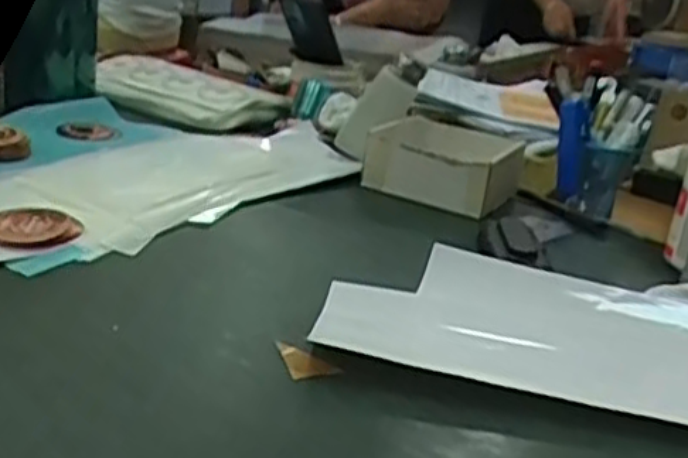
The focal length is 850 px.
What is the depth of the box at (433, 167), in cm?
89.9
